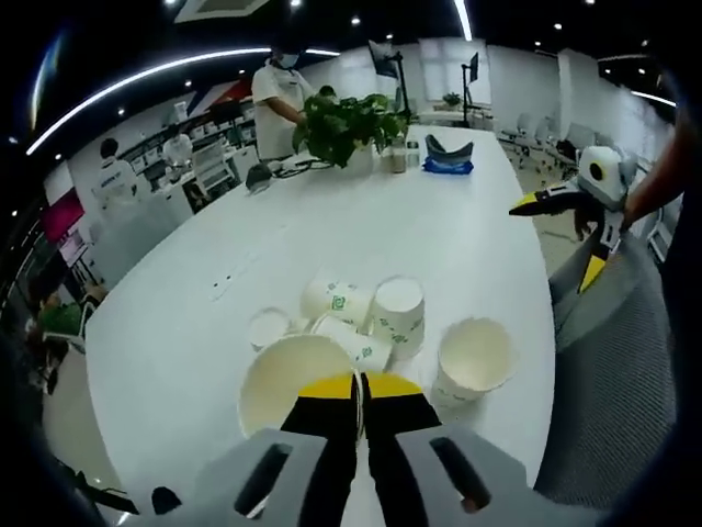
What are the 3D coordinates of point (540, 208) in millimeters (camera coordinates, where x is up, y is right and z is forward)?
(78, 259, 245)

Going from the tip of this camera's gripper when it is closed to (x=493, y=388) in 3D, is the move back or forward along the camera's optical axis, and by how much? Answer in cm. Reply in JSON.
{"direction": "forward", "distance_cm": 1.9}

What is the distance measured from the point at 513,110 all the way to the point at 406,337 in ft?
18.668

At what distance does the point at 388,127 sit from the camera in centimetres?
65.8

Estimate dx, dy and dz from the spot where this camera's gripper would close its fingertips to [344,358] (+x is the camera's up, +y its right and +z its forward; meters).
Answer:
(-0.005, -0.004, 0.004)

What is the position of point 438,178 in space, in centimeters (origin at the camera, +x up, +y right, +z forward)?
(27.4, 26.4, 68.7)

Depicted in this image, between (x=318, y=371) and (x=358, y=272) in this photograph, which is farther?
(x=358, y=272)

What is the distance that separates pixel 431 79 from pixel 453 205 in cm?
537.4

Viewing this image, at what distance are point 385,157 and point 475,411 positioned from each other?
31.12 inches

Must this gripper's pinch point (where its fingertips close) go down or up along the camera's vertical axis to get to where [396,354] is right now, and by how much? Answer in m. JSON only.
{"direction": "down", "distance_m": 0.061}

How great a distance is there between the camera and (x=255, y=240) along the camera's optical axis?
0.550 m

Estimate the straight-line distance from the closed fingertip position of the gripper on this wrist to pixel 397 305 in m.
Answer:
0.116

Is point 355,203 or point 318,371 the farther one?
point 355,203

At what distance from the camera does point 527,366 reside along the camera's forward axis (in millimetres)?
218

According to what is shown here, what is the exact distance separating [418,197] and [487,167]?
420 mm

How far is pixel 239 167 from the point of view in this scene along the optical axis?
2612mm

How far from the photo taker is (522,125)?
10.539 feet

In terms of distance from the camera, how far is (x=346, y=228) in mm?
521

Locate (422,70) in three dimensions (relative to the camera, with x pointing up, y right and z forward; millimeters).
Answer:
(4363, 1503, 3768)

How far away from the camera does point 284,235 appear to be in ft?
1.783

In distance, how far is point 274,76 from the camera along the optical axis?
1.024 meters

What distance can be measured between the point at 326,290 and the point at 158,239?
2568 mm

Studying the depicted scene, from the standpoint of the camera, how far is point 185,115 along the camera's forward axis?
10.145 feet

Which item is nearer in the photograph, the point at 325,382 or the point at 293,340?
the point at 325,382

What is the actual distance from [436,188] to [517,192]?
0.876ft

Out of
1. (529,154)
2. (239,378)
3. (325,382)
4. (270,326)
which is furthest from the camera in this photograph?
(529,154)

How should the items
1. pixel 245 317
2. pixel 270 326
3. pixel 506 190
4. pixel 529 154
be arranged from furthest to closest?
pixel 529 154, pixel 506 190, pixel 245 317, pixel 270 326
